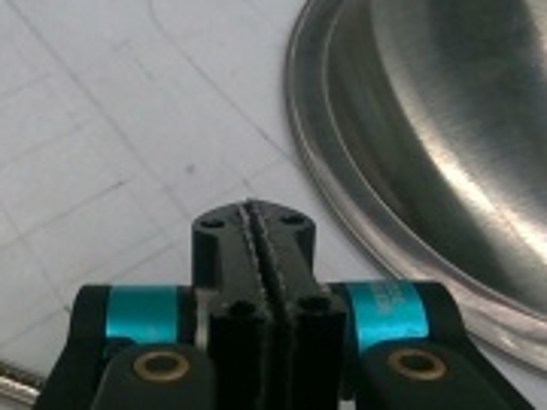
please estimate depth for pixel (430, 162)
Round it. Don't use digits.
fourteen centimetres
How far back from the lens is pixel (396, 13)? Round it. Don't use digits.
sixteen centimetres
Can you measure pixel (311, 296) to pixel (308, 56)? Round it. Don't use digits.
nine centimetres
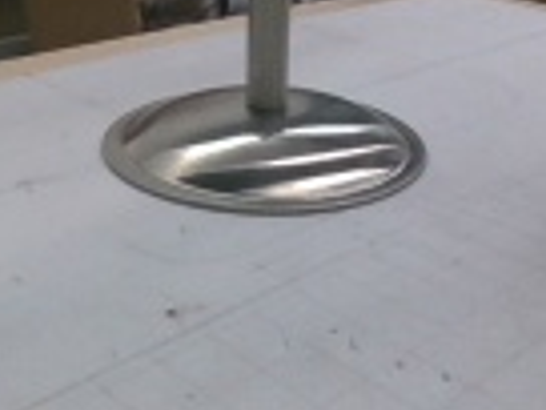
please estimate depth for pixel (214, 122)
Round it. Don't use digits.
forty-one centimetres
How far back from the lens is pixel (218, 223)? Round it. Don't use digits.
thirty-five centimetres
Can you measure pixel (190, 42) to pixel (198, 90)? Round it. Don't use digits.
eleven centimetres
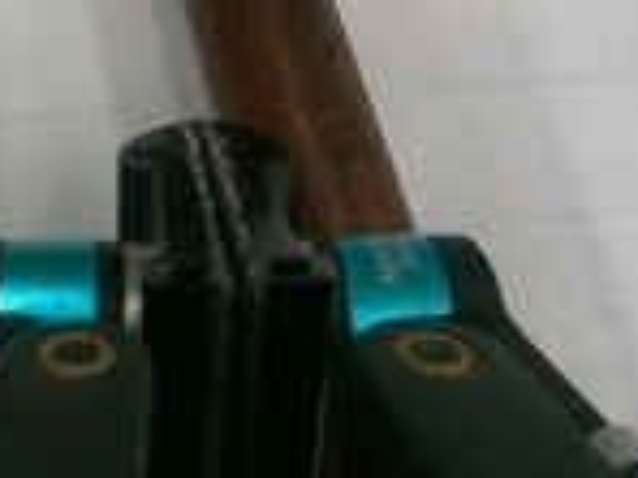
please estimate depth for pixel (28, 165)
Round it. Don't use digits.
eleven centimetres
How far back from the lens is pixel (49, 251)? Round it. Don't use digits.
eight centimetres
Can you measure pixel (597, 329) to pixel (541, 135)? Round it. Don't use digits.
three centimetres
